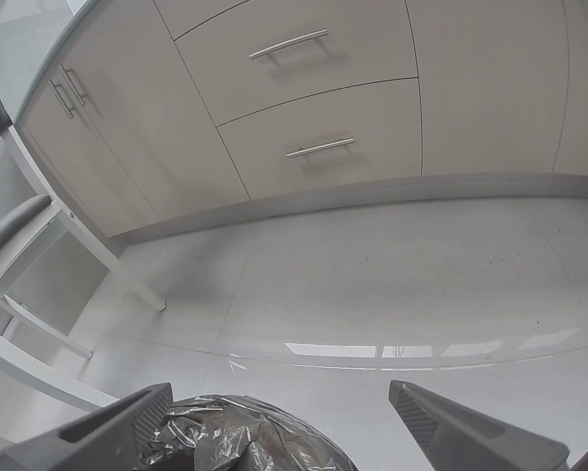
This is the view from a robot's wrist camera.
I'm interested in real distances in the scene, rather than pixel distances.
How far off is point (x=174, y=120) from point (x=110, y=134)?
Answer: around 24.5 cm
How far is point (x=151, y=92) to point (x=282, y=172)?
Answer: around 38.9 cm
How far are point (x=345, y=376) and point (x=396, y=113) from each other?
Answer: around 51.3 cm
Depth reading at point (x=110, y=134)?
Answer: around 54.8 cm
